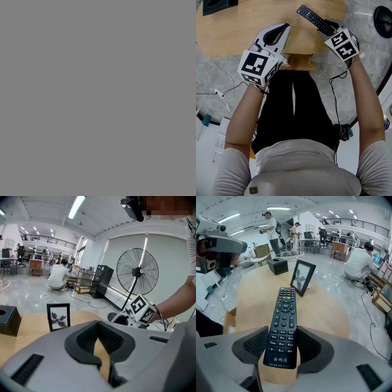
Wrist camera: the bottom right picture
(1) Let me know the depth of the black tissue box seen at (278, 265). (in cm) A rough figure will do. Just the number.
Solution: 45
(2) depth from camera for the spot at (287, 256)
(in cm) A rough figure will do. Just the number.
Solution: 99
(3) Quick one: depth of the spot at (309, 322)? (in cm) A rough figure will do. Just the number.
Solution: 21
(4) Give me the depth of the spot at (333, 289). (in cm) A rough figure will do. Just the number.
Solution: 104
